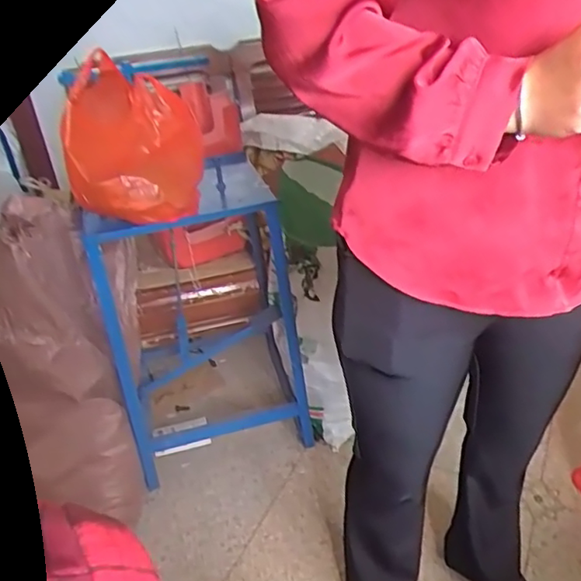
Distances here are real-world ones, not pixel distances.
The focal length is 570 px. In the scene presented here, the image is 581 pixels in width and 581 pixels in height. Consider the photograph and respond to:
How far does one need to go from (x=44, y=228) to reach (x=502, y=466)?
1058 millimetres

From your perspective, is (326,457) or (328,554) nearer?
(328,554)

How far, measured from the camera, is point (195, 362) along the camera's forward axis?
77.95 inches

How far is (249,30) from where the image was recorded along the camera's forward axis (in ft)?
7.50

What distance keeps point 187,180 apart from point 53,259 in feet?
1.11

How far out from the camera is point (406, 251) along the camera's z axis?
2.061ft

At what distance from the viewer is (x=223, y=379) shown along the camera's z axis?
79.95 inches

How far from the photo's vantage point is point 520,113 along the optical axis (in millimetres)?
453

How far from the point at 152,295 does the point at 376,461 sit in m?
1.22

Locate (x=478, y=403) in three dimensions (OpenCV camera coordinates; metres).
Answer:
(0.300, 0.180, 0.913)

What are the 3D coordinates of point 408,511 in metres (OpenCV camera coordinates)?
(0.200, 0.374, 0.967)

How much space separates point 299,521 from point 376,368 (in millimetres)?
857

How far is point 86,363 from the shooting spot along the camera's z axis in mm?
1314

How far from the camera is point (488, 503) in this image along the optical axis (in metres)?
1.06

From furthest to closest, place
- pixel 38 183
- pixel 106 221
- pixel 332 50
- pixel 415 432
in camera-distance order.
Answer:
pixel 38 183 > pixel 106 221 > pixel 415 432 > pixel 332 50

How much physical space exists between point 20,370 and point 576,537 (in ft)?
4.30

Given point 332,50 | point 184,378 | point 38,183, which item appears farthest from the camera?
point 38,183

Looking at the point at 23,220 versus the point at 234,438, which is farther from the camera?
the point at 234,438

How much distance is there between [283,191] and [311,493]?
0.79 metres

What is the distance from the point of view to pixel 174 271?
6.516ft

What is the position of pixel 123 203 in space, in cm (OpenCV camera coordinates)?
(-34.0, -17.6, 116.2)

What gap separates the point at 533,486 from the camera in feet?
4.76
